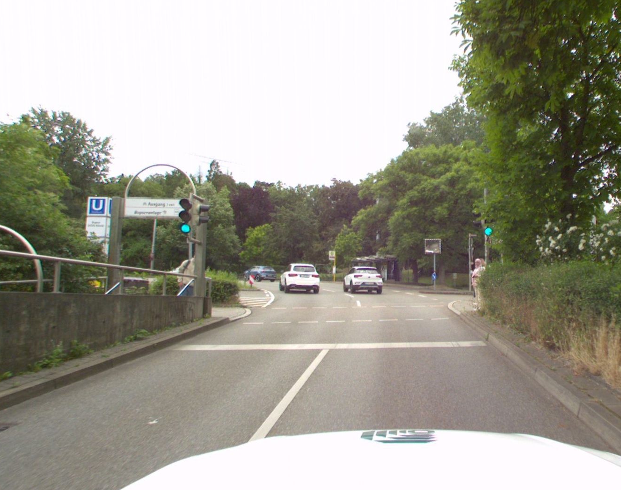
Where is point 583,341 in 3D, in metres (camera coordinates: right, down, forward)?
(3.26, 1.13, 4.89)

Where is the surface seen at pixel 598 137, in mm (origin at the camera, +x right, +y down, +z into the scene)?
(5847, -2170, 8362)

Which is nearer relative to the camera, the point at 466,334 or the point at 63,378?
the point at 63,378

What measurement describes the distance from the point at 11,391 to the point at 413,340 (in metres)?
6.04

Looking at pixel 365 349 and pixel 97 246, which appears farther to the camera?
pixel 97 246

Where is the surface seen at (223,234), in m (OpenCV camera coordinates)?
(-11.37, -1.36, 67.32)

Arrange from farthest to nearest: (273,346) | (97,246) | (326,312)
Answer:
(326,312), (97,246), (273,346)

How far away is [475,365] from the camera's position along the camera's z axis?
627cm

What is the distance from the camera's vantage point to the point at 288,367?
266 inches

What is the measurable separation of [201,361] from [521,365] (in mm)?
4873

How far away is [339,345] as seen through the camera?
8220mm

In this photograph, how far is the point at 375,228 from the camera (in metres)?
42.7

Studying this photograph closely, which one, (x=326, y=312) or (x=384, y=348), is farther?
(x=326, y=312)

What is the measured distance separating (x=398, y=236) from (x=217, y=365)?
30420 millimetres

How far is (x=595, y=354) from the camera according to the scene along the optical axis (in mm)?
4549

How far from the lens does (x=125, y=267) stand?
8859mm

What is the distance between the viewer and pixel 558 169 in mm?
9437

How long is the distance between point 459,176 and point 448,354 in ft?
86.3

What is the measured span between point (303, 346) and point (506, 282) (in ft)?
14.9

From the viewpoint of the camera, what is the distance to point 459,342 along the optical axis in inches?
318

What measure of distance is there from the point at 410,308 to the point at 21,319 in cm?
1071

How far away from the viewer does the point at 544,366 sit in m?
5.25

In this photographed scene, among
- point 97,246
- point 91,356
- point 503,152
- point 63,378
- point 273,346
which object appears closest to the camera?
point 63,378
